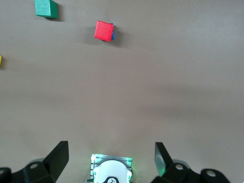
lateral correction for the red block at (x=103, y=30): Left: 5 centimeters
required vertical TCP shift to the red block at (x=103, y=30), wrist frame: Up: 21 centimeters
